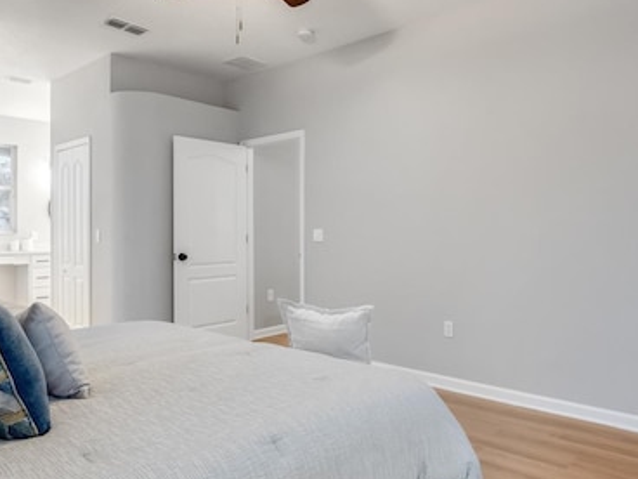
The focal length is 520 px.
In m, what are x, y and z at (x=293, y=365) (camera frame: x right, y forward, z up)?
(-0.09, 2.07, -0.49)

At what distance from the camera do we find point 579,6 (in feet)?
10.2

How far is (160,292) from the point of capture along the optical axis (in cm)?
499

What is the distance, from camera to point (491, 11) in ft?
11.6

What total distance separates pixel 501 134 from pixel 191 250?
10.0 ft

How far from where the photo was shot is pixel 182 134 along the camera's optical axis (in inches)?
201

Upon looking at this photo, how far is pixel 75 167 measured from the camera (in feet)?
17.6

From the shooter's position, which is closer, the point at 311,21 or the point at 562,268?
the point at 562,268

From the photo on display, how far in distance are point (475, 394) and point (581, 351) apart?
32.5 inches

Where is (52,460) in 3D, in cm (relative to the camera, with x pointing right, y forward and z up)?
(-63, 128, -52)

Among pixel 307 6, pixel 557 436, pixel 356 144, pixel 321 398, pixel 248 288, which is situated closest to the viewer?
pixel 321 398

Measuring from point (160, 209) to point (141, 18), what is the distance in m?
1.75

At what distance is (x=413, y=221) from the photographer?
402cm

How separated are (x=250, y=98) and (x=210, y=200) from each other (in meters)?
1.17

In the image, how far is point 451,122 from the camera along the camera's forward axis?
3760 millimetres

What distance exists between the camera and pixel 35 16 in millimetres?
3906

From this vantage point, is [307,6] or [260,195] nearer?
[307,6]

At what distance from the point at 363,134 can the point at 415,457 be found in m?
3.08

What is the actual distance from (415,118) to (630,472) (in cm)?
268

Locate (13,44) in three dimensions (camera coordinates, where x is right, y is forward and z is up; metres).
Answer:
(-2.61, 4.50, 1.67)

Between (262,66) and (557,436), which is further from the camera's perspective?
(262,66)

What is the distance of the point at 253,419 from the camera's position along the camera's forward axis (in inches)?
59.4

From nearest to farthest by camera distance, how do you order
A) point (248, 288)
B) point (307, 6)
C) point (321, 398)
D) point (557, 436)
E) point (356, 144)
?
point (321, 398) → point (557, 436) → point (307, 6) → point (356, 144) → point (248, 288)
